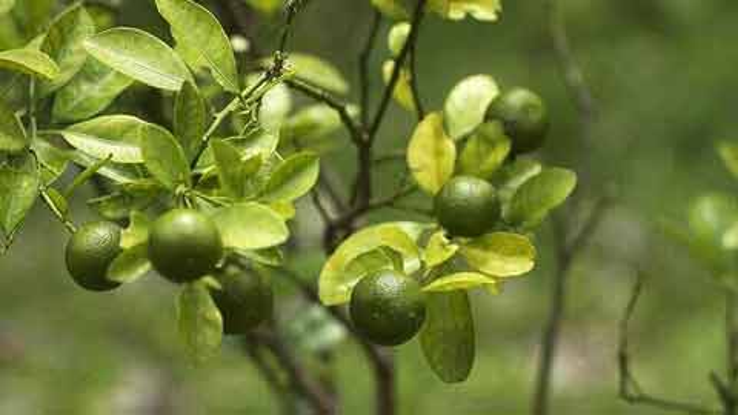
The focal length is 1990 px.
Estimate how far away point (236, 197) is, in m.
0.942
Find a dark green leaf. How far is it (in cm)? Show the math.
Position in the image: (449, 335)
Endpoints: (446, 292), (451, 381)
Apparent span = √((451 − 446)² + (381 − 292)²) = 89 px
Real span ≈ 4.5 cm
Depth = focal length × real span / apparent span = 1990 × 4.5 / 89 = 100.6 cm
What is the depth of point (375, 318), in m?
0.969
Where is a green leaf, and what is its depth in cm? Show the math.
Position in the image: (139, 57)
Endpoints: (91, 37), (191, 79)
Apparent span = √((191 − 91)² + (79 − 37)²) = 108 px
Real span ≈ 5.3 cm
Depth = focal length × real span / apparent span = 1990 × 5.3 / 108 = 97.7 cm
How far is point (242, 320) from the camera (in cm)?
98.4
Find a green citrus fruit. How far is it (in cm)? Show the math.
Position in the image: (388, 308)
Endpoints: (352, 292), (422, 323)
Apparent span = √((422 − 352)² + (323 − 292)²) = 77 px
Real span ≈ 3.7 cm
Depth = focal length × real span / apparent span = 1990 × 3.7 / 77 = 95.6 cm
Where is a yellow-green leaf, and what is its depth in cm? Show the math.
Position in the image: (431, 154)
Endpoints: (431, 114), (432, 194)
Apparent span = √((432 − 431)² + (194 − 114)²) = 80 px
Real span ≈ 4.3 cm
Depth = focal length × real span / apparent span = 1990 × 4.3 / 80 = 107.0 cm
